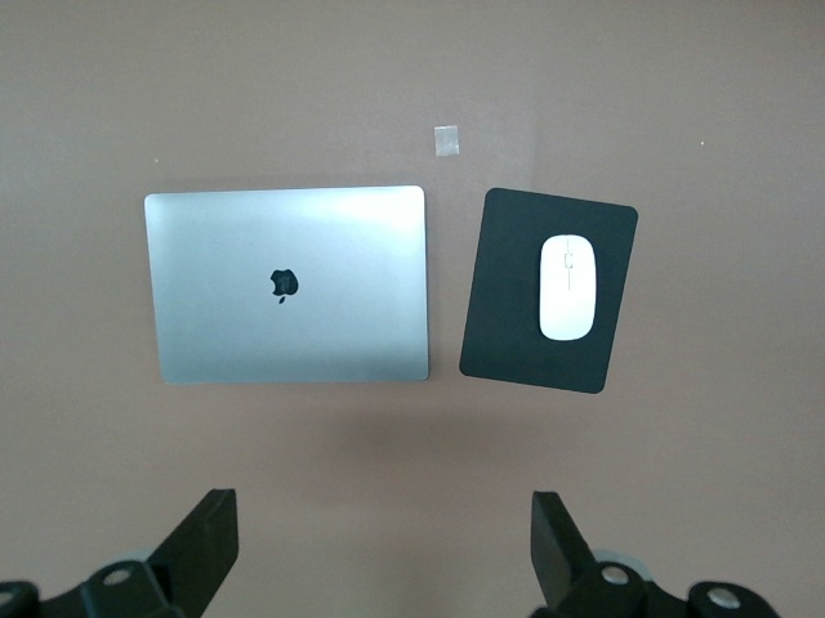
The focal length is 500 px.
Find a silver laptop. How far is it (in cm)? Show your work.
Position in the image: (293, 283)
Edges: (153, 289), (426, 283)
Size in the image = sqrt((426 - 153)^2 + (289 - 283)^2) = 273 px
Physical size ≈ 30.2 cm
Depth = focal length * physical size / size in the image = 500 * 30.2 / 273 = 55.3 cm
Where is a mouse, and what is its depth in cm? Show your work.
Position in the image: (569, 258)
Edges: (567, 234), (567, 340)
Size in the image = 340 - 234 = 106 px
Physical size ≈ 11.1 cm
Depth = focal length * physical size / size in the image = 500 * 11.1 / 106 = 52.4 cm
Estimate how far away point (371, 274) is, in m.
0.535
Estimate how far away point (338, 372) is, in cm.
55.4
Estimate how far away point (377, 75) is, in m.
0.516
